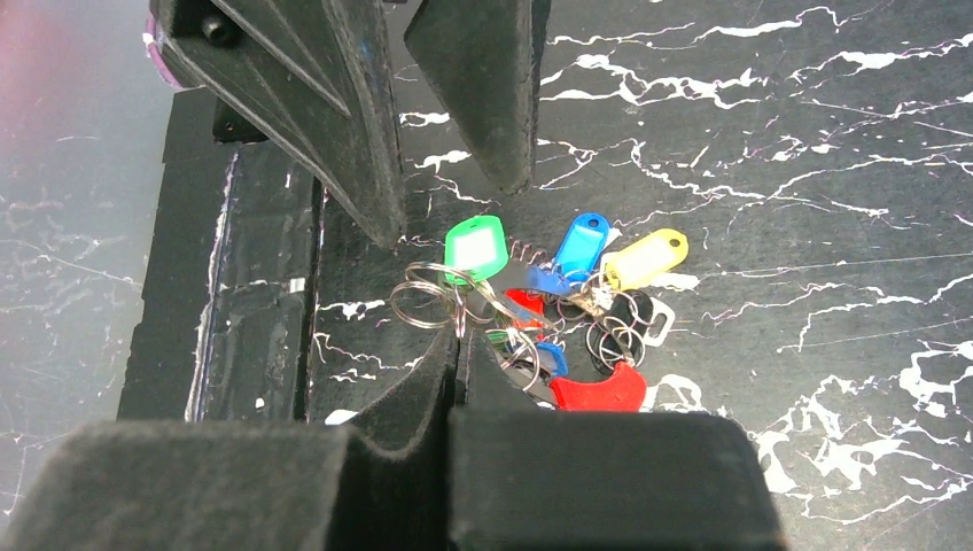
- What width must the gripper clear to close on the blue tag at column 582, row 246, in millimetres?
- 22 millimetres
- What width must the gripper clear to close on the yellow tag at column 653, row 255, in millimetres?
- 22 millimetres
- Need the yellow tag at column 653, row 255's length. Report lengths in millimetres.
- 49 millimetres
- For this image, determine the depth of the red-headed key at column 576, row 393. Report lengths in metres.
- 0.17 metres
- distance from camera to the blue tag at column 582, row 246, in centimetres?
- 28 centimetres
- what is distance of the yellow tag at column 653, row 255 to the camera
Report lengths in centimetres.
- 27 centimetres
